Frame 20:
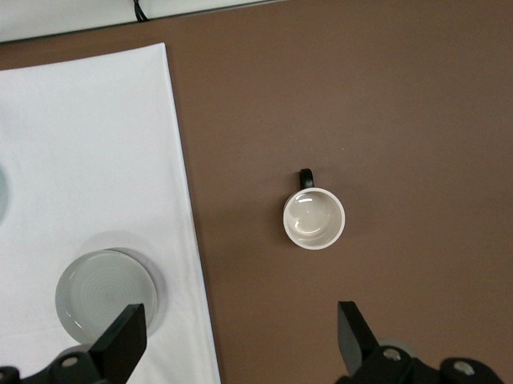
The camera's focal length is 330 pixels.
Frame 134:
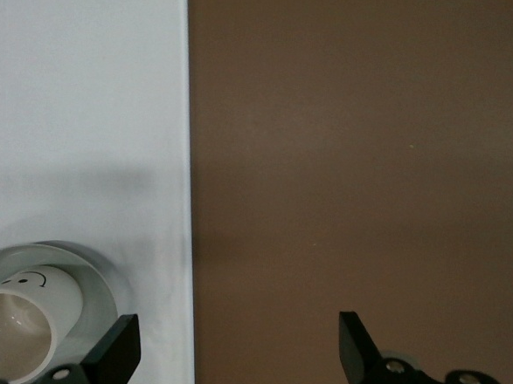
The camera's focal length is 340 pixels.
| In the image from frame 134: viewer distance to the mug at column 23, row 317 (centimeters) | 39.9 |
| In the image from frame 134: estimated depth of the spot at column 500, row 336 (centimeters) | 48.5 |
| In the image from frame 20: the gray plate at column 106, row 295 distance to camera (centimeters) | 60.3 |
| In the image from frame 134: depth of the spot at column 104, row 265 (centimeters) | 40.3 |
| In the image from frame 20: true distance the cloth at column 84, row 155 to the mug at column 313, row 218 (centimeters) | 42.9 |
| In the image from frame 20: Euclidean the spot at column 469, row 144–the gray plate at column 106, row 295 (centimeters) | 71.2 |
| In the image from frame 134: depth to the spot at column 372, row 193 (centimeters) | 43.6 |
